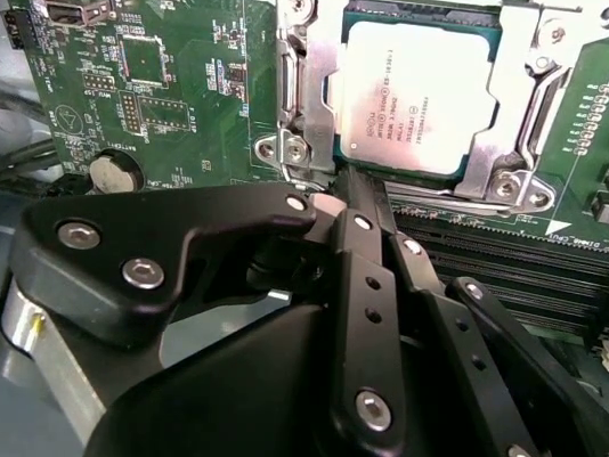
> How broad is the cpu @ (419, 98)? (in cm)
about 4.4 cm
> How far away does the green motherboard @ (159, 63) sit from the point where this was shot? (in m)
about 0.157 m
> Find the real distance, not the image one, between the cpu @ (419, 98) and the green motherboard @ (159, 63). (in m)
about 0.091 m
